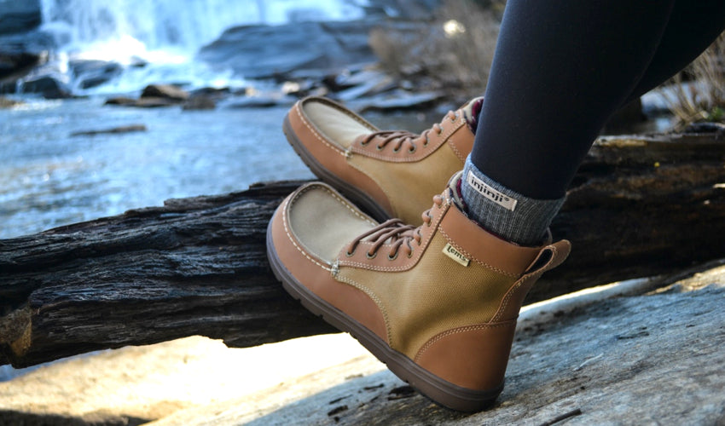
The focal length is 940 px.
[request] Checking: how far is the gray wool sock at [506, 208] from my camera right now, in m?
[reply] about 0.882 metres
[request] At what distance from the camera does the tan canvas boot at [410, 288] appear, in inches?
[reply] about 38.9 inches
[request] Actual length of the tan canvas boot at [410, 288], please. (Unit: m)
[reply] about 0.278 metres
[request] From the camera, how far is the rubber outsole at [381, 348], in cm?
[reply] about 102.5 centimetres
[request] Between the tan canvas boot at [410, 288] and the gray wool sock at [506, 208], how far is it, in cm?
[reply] about 15.8 centimetres
